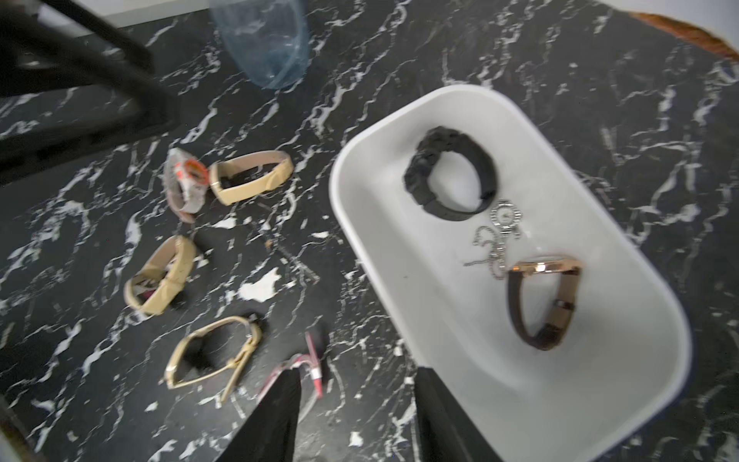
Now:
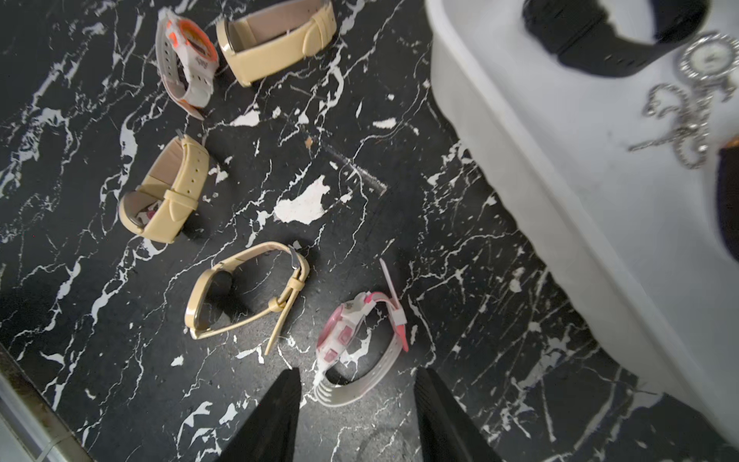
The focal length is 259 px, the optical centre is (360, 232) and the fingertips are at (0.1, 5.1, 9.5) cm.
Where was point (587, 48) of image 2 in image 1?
[432, 208]
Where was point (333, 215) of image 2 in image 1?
[280, 296]
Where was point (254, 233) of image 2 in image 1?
[223, 307]
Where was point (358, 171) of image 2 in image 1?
[301, 266]
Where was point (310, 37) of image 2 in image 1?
[271, 180]
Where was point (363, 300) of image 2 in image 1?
[294, 361]
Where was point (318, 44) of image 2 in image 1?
[278, 183]
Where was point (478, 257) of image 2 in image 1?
[375, 331]
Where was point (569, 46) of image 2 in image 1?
[425, 203]
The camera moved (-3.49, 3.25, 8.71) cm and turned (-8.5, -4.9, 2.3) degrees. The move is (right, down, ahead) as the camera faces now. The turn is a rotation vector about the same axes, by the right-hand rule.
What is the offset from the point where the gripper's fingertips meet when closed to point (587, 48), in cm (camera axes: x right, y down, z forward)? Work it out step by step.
Match in image 1: (432, 208)
Lens distortion: small
With the camera's turn undone = (432, 208) rotated by (8.5, 4.9, -2.3) degrees = (457, 164)
Disparity in x = 457 - 587 = -130 px
Pixels from centre = 457 - 360 = 97 px
Depth = (focal length * move right - pixels from centre * move ahead) / disparity = (259 * (-3.49) - 97 * 8.71) / (-130) = (-903.91 - 844.87) / (-130) = -1748.78 / (-130) = 13.5 cm
Right of the camera ~ 11.9 cm
Down from the camera ~ -9.0 cm
Offset = (right, down, depth) - fingertips = (11.9, -9.0, 13.5) - (0.1, 5.1, 9.5) = (11.8, -14.1, 4.0) cm
Is that point where the fingertips would close? no
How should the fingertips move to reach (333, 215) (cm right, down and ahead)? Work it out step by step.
Match in image 1: (280, 296)
Lens distortion: small, but non-square pixels can throw off triangulation
Estimated depth ~ 17.2 cm
Right of the camera = (x - centre x) * depth / focal length = (333 - 360) * 17.2 / 259 = -1.8 cm
Down from the camera = (y - centre y) * depth / focal length = (215 - 232) * 17.2 / 259 = -1.1 cm
Offset = (right, down, depth) - fingertips = (-1.8, -1.1, 17.2) - (0.1, 5.1, 9.5) = (-1.9, -6.2, 7.7) cm
Is that point where the fingertips would close? no
